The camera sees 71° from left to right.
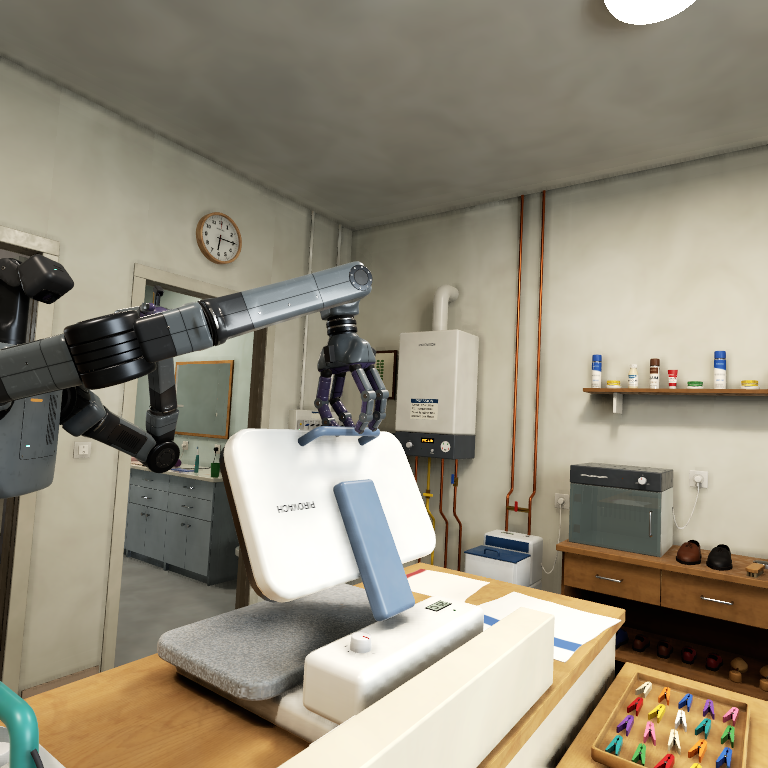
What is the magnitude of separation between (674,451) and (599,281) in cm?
103.5

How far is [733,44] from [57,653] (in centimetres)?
385.0

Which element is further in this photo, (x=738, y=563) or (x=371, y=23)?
(x=738, y=563)

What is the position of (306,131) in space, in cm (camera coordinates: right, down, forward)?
(-40.5, -132.0, 282.9)

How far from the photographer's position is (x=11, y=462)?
3.452 ft

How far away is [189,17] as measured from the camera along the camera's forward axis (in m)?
2.051

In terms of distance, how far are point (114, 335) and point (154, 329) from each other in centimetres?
5.5

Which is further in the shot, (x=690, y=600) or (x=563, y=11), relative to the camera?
(x=690, y=600)

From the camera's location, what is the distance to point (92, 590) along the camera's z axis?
2661 mm

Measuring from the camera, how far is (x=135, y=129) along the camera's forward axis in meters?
2.834

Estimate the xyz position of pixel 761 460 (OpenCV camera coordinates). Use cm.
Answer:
(183.4, 37.2, 262.9)

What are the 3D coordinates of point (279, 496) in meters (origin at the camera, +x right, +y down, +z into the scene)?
(-0.174, 0.187, 0.901)

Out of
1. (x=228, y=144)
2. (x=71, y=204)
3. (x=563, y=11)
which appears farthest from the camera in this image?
(x=228, y=144)

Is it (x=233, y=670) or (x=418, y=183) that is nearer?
(x=233, y=670)

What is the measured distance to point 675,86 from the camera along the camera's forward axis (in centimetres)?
230.9

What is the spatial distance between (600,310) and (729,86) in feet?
3.943

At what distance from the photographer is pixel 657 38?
2.035 m

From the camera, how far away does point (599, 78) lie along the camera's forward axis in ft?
7.489

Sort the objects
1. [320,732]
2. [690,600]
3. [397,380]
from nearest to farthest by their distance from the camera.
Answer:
1. [320,732]
2. [690,600]
3. [397,380]

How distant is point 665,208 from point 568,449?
1.440 metres

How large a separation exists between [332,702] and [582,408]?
8.801 feet

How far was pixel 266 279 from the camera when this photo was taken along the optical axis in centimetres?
356.9

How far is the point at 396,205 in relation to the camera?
373.9 centimetres
